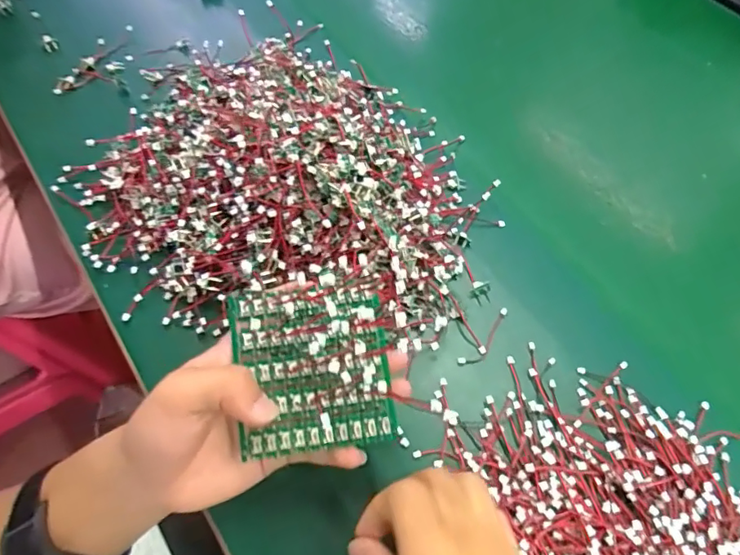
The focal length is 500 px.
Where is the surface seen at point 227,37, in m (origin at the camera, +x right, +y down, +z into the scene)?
(-0.154, -0.260, 0.549)

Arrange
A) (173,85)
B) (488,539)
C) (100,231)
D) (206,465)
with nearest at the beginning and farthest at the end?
(488,539) → (206,465) → (100,231) → (173,85)

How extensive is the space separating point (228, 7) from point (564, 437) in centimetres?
53.0

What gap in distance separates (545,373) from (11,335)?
2.959 ft

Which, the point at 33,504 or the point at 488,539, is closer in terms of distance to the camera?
the point at 488,539

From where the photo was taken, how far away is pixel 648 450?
0.990 feet

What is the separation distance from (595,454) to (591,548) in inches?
2.15

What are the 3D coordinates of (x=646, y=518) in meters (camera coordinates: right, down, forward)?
(0.159, 0.138, 0.285)

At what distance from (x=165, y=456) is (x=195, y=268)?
151 millimetres

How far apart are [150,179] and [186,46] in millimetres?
188

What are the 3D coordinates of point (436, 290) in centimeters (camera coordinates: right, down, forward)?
(4.8, 0.9, 36.3)

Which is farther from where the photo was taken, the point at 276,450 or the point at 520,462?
the point at 520,462

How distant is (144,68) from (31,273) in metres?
0.308

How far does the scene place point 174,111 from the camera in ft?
1.470

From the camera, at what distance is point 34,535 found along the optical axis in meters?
0.280

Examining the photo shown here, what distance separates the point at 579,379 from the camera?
33.3 centimetres

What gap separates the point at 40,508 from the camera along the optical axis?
0.287 m

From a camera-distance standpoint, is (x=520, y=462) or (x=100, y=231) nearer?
(x=520, y=462)

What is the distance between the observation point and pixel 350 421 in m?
0.266

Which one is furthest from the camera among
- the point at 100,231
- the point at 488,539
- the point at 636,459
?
the point at 100,231

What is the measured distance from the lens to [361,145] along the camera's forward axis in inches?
14.34

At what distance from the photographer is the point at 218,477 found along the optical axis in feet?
0.905

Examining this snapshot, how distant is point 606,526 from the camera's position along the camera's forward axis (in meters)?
0.282
